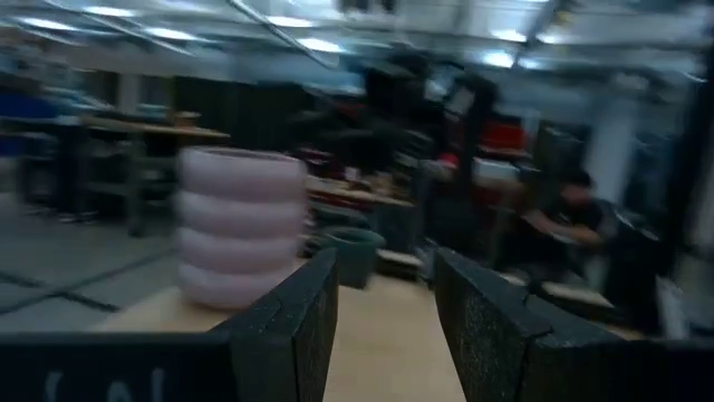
Q1. Which lies at the greater depth: pixel column 351, row 161 or pixel column 218, row 125?
[A] pixel column 351, row 161
[B] pixel column 218, row 125
A1. B

Q2. Which lies at the greater depth: pixel column 38, row 44 or pixel column 417, row 166?
[A] pixel column 38, row 44
[B] pixel column 417, row 166
A2. A

Q3. Which lies at the greater depth: pixel column 173, row 317 or pixel column 99, row 64?
[A] pixel column 99, row 64
[B] pixel column 173, row 317
A3. A

